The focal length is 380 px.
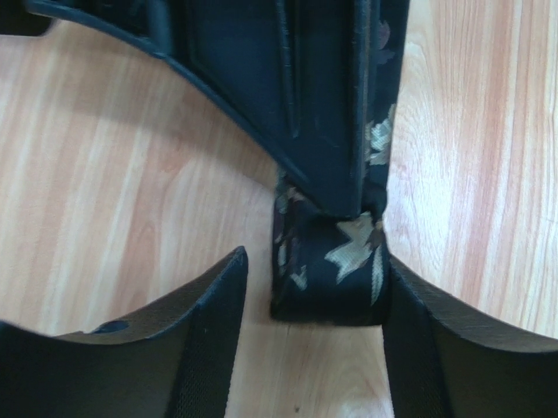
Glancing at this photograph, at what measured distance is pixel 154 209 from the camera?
16.5 cm

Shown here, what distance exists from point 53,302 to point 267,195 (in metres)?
0.10

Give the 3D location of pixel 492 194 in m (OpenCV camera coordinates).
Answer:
(0.095, -0.006, 0.159)

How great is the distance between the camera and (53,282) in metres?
0.16

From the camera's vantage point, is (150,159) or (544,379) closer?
(544,379)

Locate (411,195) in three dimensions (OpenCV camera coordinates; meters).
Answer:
(0.058, -0.006, 0.160)

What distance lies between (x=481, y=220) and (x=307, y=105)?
3.86 inches

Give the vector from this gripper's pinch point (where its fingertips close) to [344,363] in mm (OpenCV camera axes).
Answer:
(14, 43, 4)

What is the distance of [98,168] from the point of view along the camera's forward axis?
0.17 meters

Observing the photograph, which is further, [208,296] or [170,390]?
[208,296]

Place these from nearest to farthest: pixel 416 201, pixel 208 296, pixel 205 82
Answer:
pixel 208 296 → pixel 205 82 → pixel 416 201

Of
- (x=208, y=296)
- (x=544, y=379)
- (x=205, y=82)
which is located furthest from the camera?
(x=205, y=82)

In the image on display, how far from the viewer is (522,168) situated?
0.524 ft

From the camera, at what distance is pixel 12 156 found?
17.1cm

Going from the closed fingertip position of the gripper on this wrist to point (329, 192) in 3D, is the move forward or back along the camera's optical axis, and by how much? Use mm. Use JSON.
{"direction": "back", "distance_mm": 30}

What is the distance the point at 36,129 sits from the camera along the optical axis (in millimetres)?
172

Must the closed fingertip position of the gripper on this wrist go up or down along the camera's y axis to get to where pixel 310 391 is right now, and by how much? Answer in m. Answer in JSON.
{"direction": "down", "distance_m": 0.053}

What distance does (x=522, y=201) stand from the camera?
0.517 ft

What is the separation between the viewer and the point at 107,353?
0.05 m

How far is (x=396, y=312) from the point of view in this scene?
109 millimetres

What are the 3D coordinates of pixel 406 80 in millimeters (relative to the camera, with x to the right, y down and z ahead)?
(58, -59, 168)

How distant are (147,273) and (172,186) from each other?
3.8 centimetres

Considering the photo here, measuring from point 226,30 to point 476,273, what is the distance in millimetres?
135

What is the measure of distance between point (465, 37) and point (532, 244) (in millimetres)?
100

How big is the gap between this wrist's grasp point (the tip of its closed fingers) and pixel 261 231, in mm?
26

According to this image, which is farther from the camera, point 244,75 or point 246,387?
point 246,387
